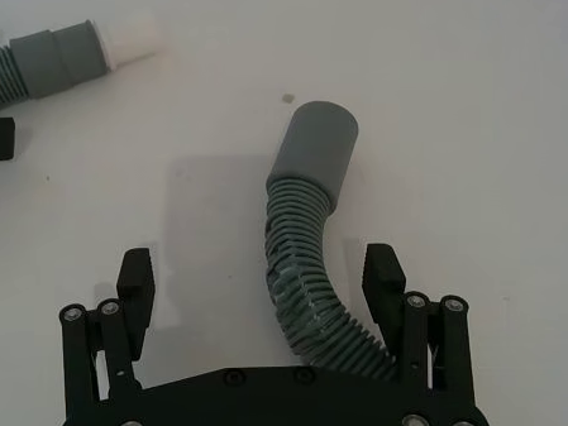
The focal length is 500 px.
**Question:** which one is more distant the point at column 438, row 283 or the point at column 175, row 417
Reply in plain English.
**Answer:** The point at column 438, row 283 is deeper.

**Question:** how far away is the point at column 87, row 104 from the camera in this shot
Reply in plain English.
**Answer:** Depth: 20.2 centimetres.

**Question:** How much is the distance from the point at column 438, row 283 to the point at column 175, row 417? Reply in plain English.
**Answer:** About 10.2 centimetres.

